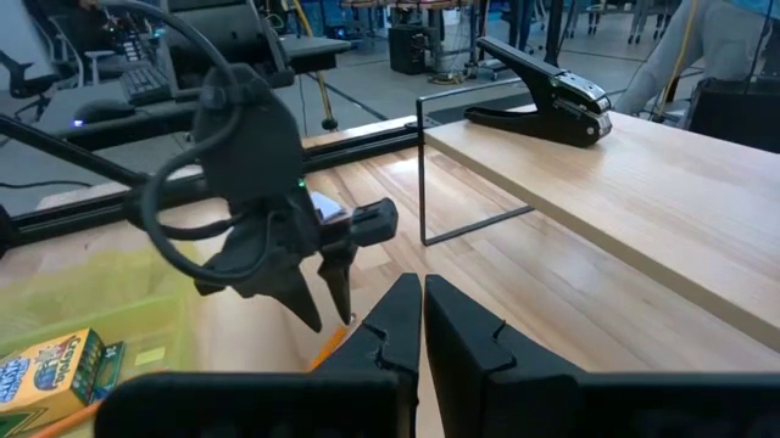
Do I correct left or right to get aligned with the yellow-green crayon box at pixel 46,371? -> left
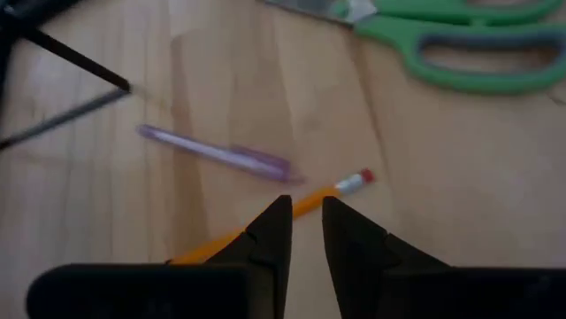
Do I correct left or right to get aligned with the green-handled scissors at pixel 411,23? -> right
